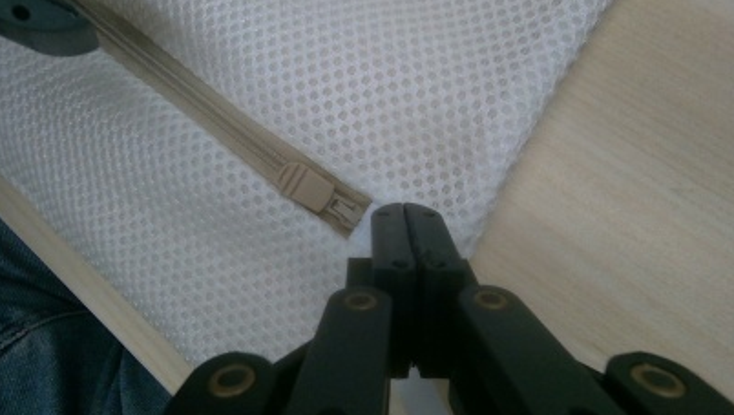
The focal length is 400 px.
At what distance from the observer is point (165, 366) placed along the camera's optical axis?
0.132 meters

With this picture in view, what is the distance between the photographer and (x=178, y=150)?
12.8 cm

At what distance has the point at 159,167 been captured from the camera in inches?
5.07

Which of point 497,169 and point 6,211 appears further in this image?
point 6,211

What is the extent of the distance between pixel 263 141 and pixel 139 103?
1.92 inches

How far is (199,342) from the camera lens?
0.398 ft

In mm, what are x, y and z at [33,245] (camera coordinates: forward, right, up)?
(147, -124, -14)

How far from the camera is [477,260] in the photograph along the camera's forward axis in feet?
0.383

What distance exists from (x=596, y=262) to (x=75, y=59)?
0.186 meters

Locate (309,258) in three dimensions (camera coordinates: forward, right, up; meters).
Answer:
(0.117, -0.017, -0.015)

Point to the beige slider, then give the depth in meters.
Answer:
[305,185], 0.120 meters

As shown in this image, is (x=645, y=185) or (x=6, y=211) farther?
(x=6, y=211)

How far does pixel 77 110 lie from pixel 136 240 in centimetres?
5.4

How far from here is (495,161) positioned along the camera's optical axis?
113 mm

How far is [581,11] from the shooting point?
0.114 metres

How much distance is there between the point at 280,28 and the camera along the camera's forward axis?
0.428ft
